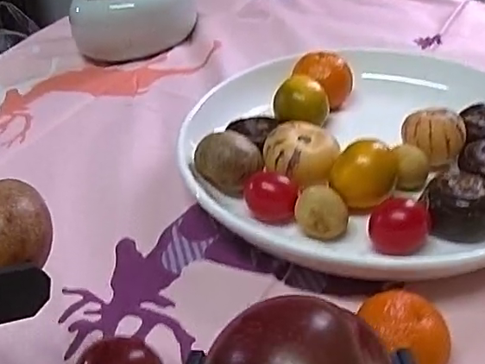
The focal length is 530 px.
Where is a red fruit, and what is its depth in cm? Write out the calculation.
Position in the image: (399, 225)
Opposite edges: (368, 226), (430, 226)
Apparent span = 430 - 368 = 62 px
Actual span ≈ 3.2 cm
Depth = focal length · actual span / apparent span = 530 · 3.2 / 62 = 27.4 cm
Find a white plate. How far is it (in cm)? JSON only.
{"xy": [394, 85], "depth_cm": 41.0}
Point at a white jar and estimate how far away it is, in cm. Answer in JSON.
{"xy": [130, 11], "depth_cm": 46.6}
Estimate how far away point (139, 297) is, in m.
0.269
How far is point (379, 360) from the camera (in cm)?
10.0
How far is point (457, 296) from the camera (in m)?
0.263
